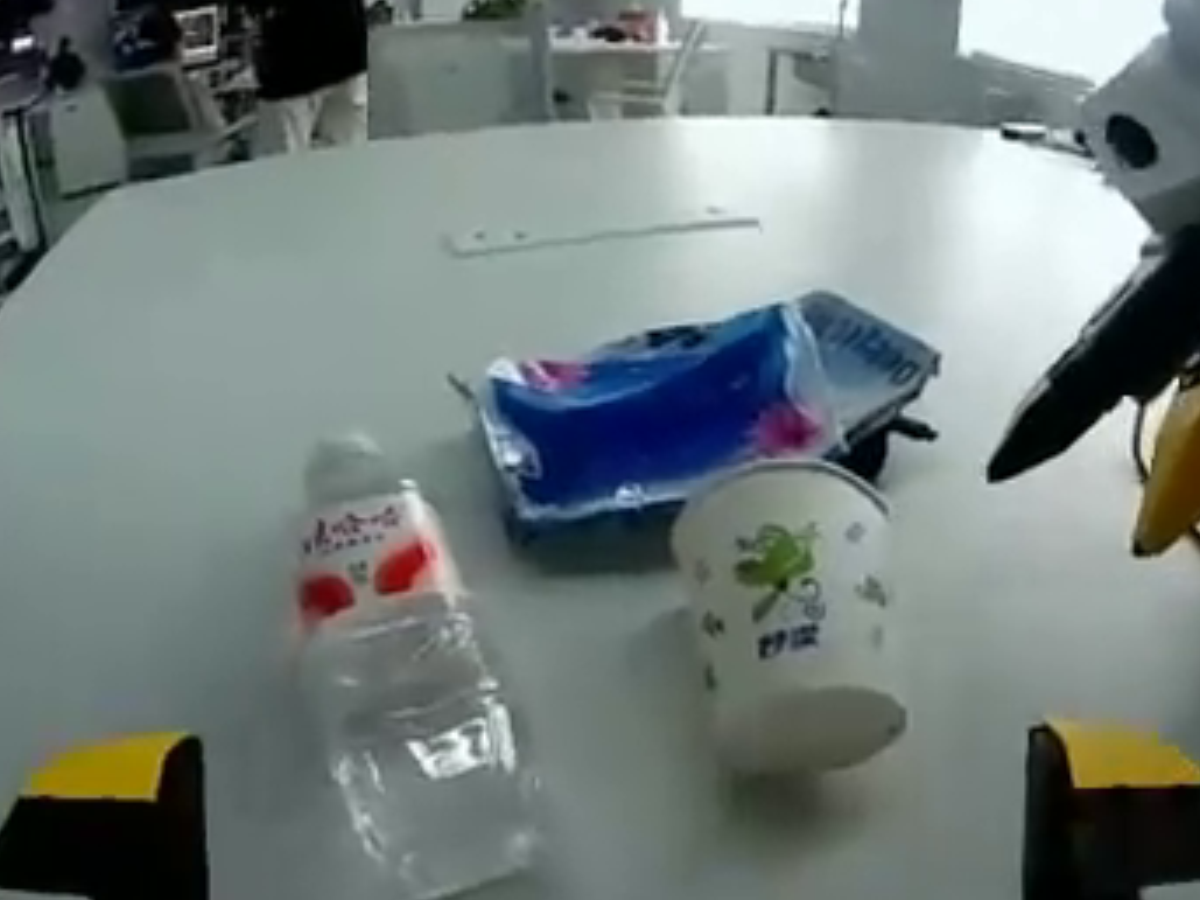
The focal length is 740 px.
To pick up the white paper cup, how wide is it across (mm)? Reply in plain English. The white paper cup measures 56 mm across.
Roughly how far is the blue plastic packet at [655, 407] from the round white table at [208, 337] in the actual scene (mm)? Reply in plain English. The vector from the blue plastic packet to the round white table has a length of 339 mm.
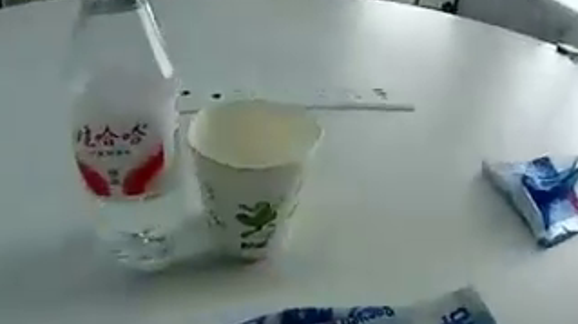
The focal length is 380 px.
To pick up the paper cup, how wide is it across (mm)? Reply in plain English. The paper cup measures 62 mm across.
Roughly how far is the white table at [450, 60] from the paper cup at [252, 178] in the actual scene (mm)? Reply in plain English. The vector from the white table to the paper cup has a length of 579 mm.
